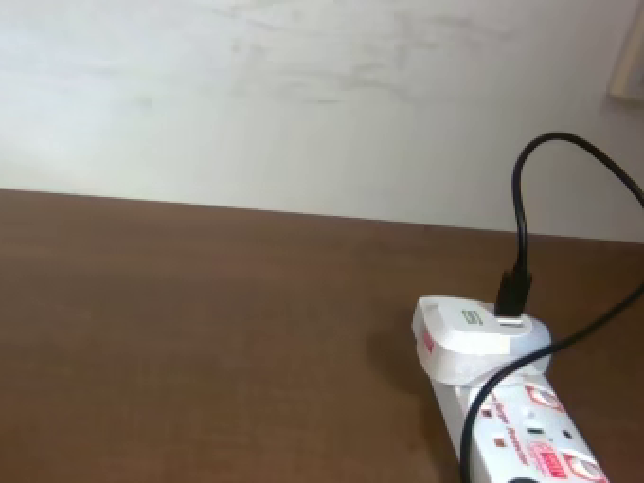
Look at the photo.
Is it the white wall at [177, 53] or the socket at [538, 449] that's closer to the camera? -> the socket
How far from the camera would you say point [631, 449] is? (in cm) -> 38.9 cm
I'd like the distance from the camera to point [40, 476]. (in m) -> 0.283 m
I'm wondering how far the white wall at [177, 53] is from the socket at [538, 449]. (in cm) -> 43.2 cm
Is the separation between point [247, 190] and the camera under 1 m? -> yes
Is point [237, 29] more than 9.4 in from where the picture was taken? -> yes
